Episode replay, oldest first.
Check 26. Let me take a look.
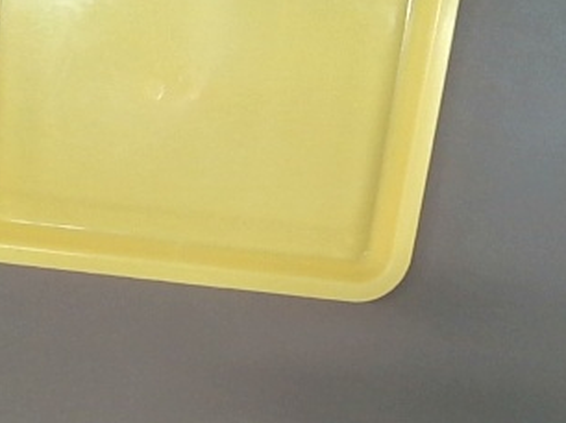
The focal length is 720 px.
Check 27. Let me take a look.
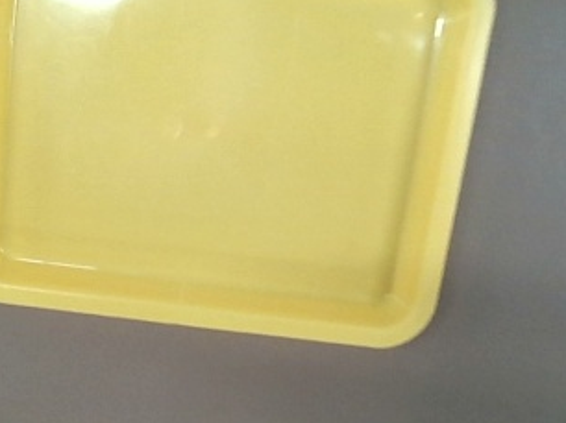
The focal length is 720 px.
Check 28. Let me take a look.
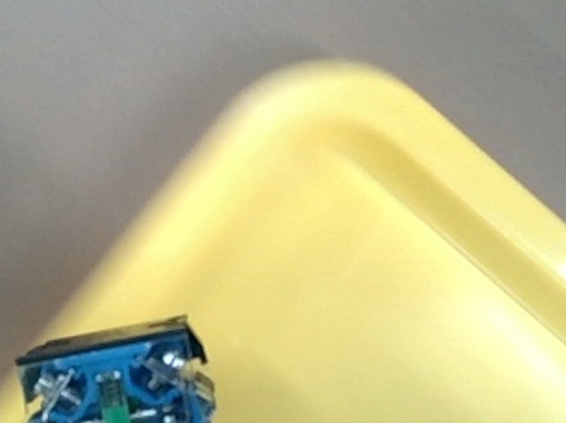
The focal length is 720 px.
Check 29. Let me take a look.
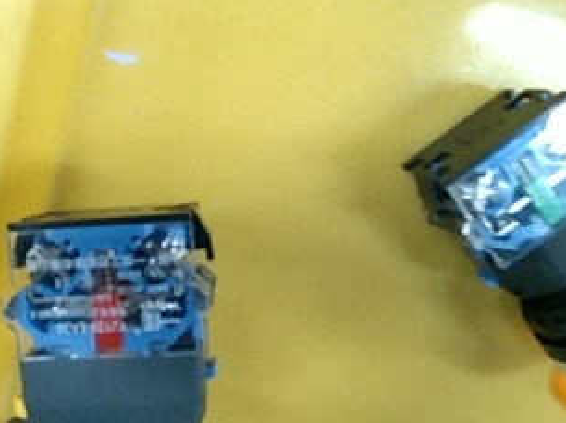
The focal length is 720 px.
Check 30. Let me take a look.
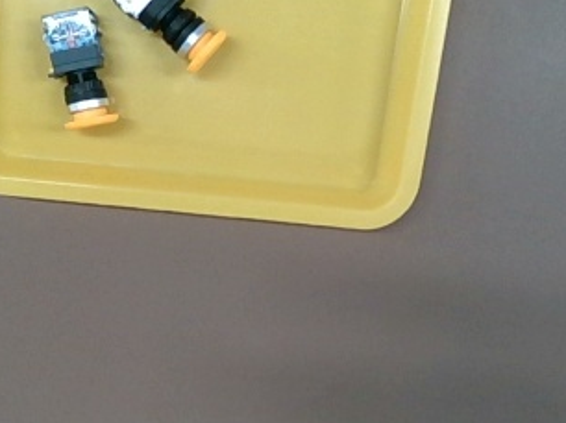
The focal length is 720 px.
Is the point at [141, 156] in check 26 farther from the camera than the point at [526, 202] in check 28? yep
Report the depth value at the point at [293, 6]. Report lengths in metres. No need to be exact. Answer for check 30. around 0.52 metres
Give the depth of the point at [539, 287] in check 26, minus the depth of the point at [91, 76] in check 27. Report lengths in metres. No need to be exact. 0.08 metres
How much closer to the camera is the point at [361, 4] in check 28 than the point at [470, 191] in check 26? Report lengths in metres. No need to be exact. 0.31 metres
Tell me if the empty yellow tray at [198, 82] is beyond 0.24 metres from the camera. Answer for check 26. yep
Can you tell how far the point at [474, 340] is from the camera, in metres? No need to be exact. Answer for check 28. around 0.25 metres
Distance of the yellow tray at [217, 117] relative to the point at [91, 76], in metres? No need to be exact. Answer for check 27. around 0.09 metres
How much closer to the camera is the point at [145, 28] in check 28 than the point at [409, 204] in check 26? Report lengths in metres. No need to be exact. 0.29 metres
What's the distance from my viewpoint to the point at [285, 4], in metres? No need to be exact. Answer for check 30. around 0.52 metres
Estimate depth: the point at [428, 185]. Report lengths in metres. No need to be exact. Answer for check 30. around 0.55 metres
